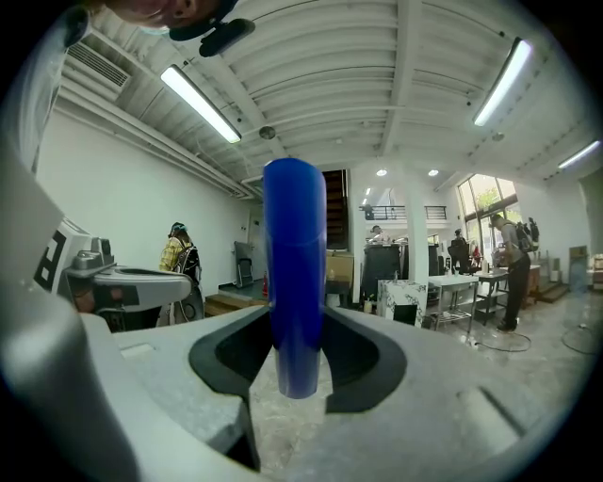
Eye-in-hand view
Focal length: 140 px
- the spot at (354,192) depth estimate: 87.7in.
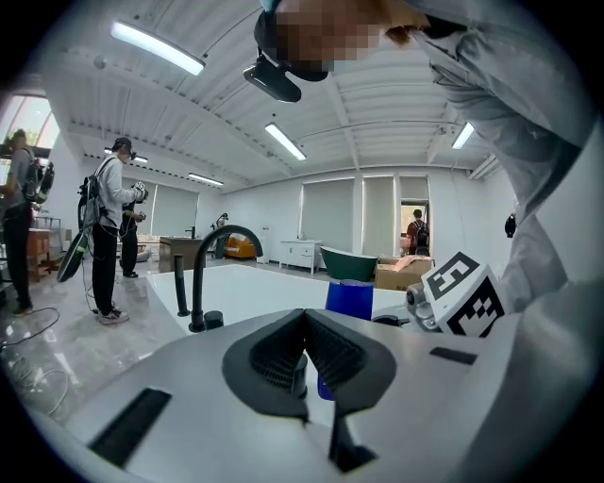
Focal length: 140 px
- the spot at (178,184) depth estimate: 151.5in.
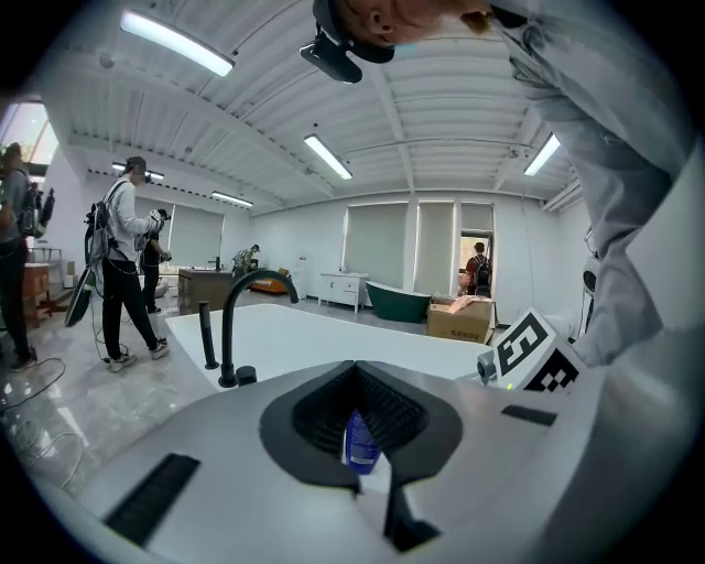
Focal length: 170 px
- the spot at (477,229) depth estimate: 114.8in.
